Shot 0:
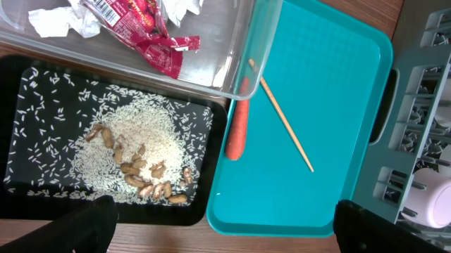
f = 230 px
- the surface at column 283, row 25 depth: 37.1 cm
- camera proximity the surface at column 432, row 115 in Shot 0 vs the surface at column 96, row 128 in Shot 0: the surface at column 96, row 128 in Shot 0
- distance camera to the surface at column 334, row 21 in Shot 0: 39.8 cm
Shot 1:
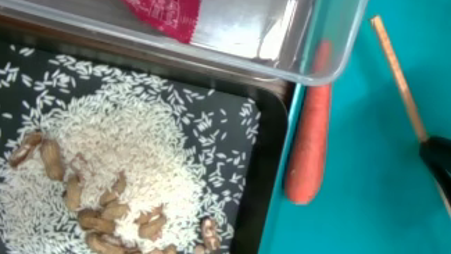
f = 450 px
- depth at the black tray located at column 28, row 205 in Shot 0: 29.3 cm
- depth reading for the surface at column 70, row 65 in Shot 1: 32.7 cm
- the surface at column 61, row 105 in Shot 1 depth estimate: 32.9 cm
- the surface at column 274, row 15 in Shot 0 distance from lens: 25.5 cm
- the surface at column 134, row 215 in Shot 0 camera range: 33.6 cm
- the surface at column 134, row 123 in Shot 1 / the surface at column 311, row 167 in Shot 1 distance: 13.7 cm
